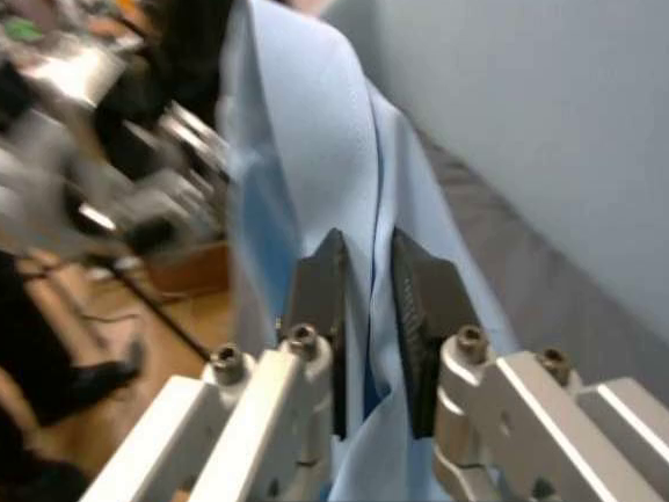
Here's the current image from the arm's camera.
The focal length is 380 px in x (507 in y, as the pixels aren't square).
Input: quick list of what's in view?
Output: A two-jaw gripper, light blue fabric, a pale wall or panel, a wooden-looking floor, someone's dark shoe and some blurry metallic equipment.
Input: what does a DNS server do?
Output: It translates domain names into IP addresses.
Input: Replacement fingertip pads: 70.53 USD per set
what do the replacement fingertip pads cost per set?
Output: They cost 70.53 USD per set.
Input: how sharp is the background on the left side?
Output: quite blurry
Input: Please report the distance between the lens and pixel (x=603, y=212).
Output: around 62.0 centimetres
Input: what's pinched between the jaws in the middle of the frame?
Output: light blue fabric
